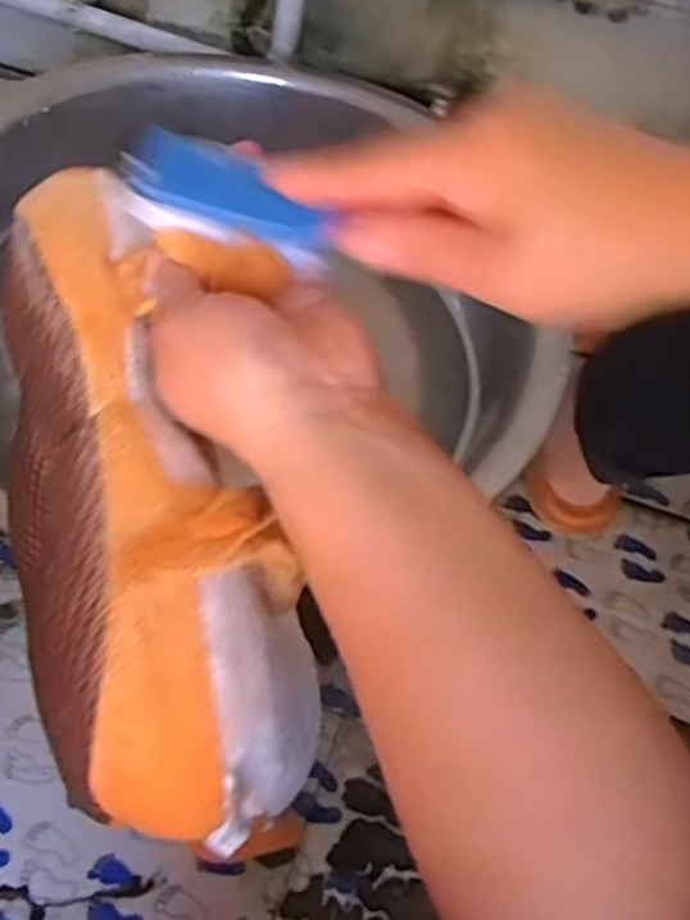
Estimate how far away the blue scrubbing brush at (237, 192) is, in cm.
30.8
